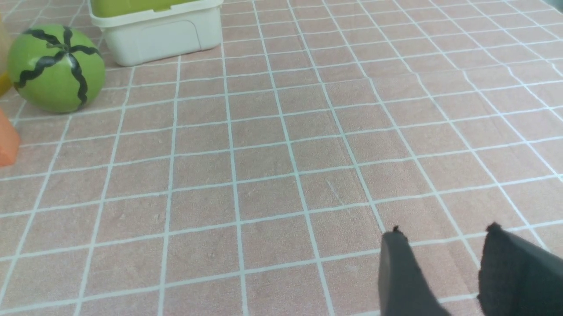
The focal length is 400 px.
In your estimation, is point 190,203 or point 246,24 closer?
point 190,203

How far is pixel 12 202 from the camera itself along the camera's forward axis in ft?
0.99

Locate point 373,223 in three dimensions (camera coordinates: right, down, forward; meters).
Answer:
(0.055, 0.038, 0.262)

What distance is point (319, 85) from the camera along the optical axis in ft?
1.29

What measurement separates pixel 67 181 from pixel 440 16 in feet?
1.43

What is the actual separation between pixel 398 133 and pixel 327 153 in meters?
0.06

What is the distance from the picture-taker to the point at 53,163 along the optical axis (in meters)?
0.33

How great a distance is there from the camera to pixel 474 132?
320 mm

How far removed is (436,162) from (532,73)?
166 mm

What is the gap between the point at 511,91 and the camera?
358 millimetres

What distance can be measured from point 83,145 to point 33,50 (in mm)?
85

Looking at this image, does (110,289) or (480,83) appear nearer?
(110,289)

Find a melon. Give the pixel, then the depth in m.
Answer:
(55, 68), 0.334 m

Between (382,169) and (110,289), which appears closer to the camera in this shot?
(110,289)

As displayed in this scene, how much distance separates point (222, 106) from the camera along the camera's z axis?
0.38 meters

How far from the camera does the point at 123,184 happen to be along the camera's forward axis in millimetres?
308

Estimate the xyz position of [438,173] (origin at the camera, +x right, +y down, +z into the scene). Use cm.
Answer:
(10.7, 0.6, 29.0)

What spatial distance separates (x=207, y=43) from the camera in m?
0.46

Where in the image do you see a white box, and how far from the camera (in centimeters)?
(159, 34), 42.8 centimeters
